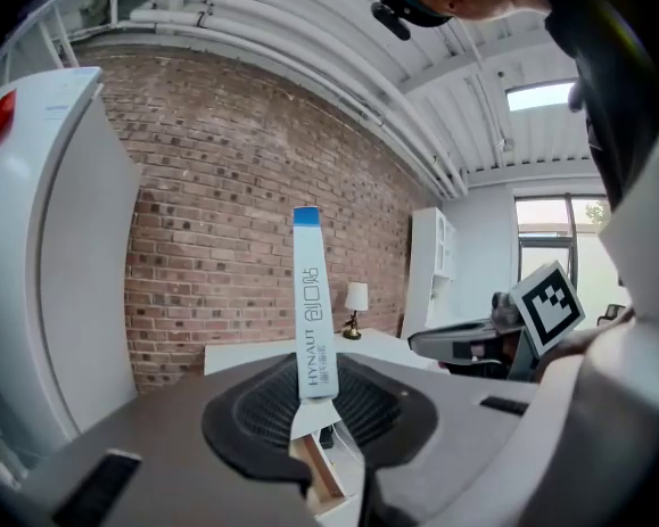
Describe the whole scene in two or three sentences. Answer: A gripper with dark, ribbed fingers is in the foreground, with a slim white box with printed lettering and a blue end between them. Behind it are a brick wall, a small lamp, white furniture and a bright window, under a white ceiling with exposed pipes. At the right, part of a person is visible near another device with a black-and-white square marker.
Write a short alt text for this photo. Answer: A wide-angle wrist-camera view shows a slim white box with a blue end held upright in front of a brick wall.
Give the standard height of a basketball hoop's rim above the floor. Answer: 10 feet (about 3.05 m)
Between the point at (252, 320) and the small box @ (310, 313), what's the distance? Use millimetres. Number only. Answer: 877
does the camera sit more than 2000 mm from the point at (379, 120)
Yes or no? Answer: No.
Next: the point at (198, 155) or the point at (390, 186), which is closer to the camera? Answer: point at (198, 155)
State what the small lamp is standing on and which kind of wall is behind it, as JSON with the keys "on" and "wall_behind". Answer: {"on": "white surface", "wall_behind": "brick"}
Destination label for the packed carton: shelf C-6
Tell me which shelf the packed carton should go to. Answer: The packed carton should go to shelf C-6.
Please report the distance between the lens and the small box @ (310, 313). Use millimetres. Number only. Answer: 101
